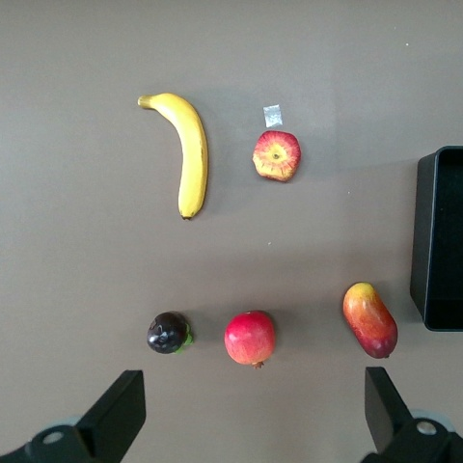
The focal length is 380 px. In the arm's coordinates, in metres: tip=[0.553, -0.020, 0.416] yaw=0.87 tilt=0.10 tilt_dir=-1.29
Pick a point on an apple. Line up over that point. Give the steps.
Apple: pixel (278, 155)
Spot straight below the gripper: (290, 228)
Offset right in the image ≈ -0.013 m
Offset up in the image ≈ 0.109 m
Image right, in the arm's axes = (cos(yaw), sin(yaw)) = (cos(0.87), sin(0.87)) = (0.645, 0.764)
Image up, in the arm's axes = (-sin(yaw), cos(yaw)) = (-0.764, 0.645)
Move = offset right × image right + offset up × image up = -0.013 × (0.645, 0.764) + 0.109 × (-0.764, 0.645) = (-0.092, 0.060) m
Target = tip + move = (0.553, -0.020) + (-0.092, 0.060) = (0.461, 0.040) m
Length of the move = √((-0.092)² + 0.060²) = 0.110 m
Lined up before moving (within 0.02 m)? 0.110 ≥ 0.02, so no
